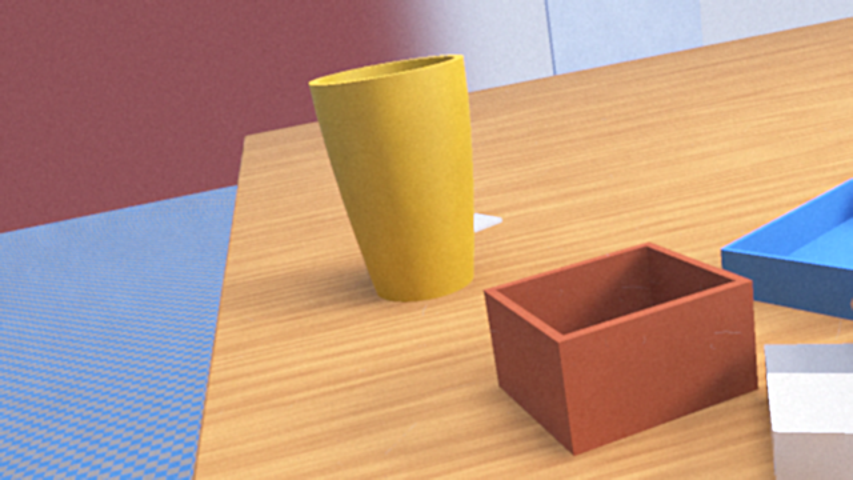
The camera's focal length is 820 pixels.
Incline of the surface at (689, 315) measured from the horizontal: 90°
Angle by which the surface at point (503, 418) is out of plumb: 90°
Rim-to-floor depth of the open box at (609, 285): 36 millimeters
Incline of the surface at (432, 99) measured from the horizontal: 88°
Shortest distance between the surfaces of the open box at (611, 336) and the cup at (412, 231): 97 millimeters
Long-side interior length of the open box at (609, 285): 63 millimeters
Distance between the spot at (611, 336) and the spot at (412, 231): 158 millimeters
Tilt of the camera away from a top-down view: 74°
